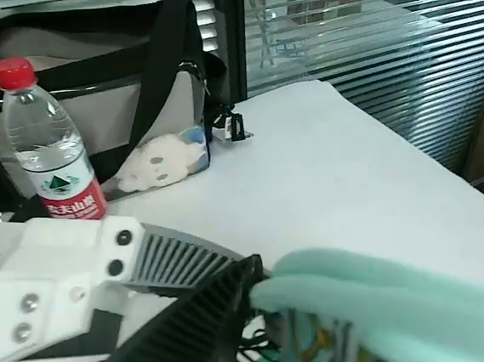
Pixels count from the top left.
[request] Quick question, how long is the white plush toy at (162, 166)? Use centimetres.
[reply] 12.5 cm
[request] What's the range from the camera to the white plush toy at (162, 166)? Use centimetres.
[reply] 51.9 cm
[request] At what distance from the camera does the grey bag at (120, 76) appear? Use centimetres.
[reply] 42.6 cm
